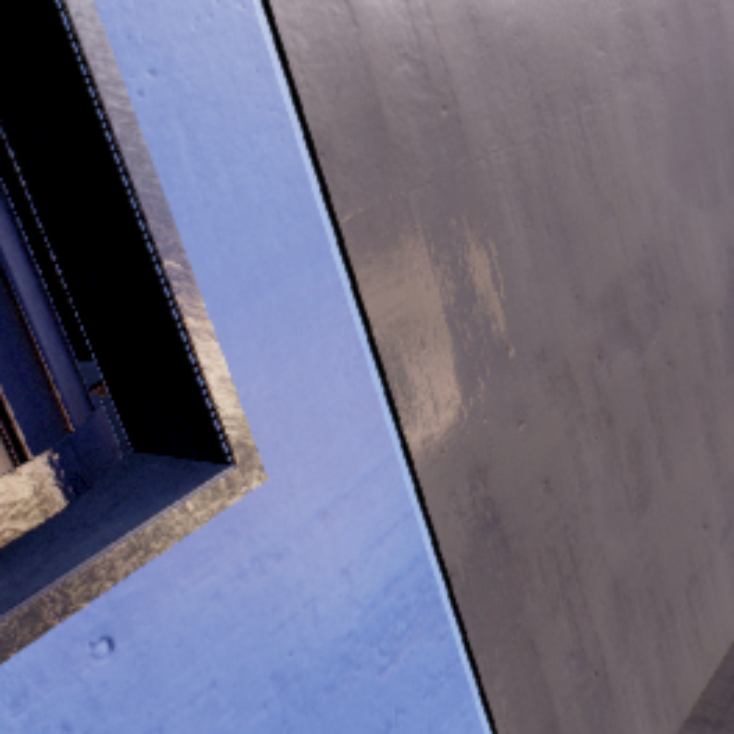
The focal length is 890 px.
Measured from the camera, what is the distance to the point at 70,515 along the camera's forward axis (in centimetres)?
204

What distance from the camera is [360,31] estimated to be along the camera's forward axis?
2.30 meters

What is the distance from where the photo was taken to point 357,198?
2302mm

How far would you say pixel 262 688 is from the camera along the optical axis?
6.91ft

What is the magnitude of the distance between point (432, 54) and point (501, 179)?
1.48 feet

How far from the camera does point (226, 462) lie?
80.4 inches

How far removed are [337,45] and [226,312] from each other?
78 cm

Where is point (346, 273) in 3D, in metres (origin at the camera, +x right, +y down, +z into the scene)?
(-0.05, -0.24, 2.30)

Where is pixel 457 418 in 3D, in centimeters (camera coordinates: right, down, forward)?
(27, 15, 260)

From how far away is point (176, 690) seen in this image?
194cm

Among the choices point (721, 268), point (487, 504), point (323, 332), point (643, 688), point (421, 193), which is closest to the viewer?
point (323, 332)

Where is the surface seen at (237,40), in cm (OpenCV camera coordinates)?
(-29, -76, 203)

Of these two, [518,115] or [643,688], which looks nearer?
[518,115]

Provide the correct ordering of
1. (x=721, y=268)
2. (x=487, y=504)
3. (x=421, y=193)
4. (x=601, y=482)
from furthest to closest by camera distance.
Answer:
(x=721, y=268) → (x=601, y=482) → (x=487, y=504) → (x=421, y=193)

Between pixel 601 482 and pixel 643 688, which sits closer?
pixel 601 482

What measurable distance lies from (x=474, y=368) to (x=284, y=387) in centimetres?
73

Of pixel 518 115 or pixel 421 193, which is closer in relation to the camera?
pixel 421 193

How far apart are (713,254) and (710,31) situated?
972 millimetres

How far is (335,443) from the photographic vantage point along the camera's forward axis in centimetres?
226

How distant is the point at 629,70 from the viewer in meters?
3.29

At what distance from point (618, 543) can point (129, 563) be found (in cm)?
199

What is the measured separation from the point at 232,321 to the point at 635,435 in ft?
6.18

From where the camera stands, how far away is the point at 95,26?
1780 mm
